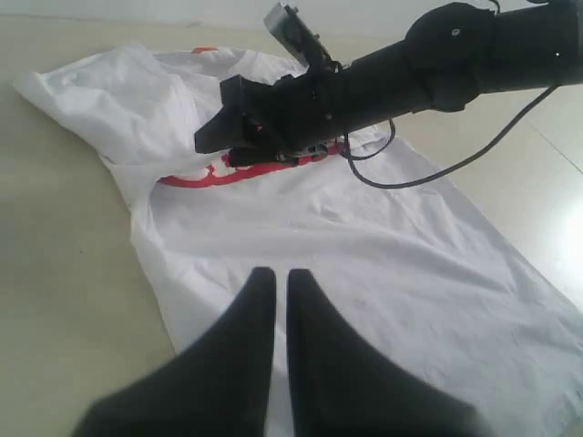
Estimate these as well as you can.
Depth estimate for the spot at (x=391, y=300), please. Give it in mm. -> 459mm
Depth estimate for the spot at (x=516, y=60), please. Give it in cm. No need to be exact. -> 28cm
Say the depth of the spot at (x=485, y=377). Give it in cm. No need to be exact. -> 44cm
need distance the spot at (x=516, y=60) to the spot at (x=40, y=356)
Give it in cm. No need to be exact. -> 37cm
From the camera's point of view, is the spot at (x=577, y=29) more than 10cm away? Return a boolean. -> true
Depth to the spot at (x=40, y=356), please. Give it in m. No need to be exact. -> 0.32m
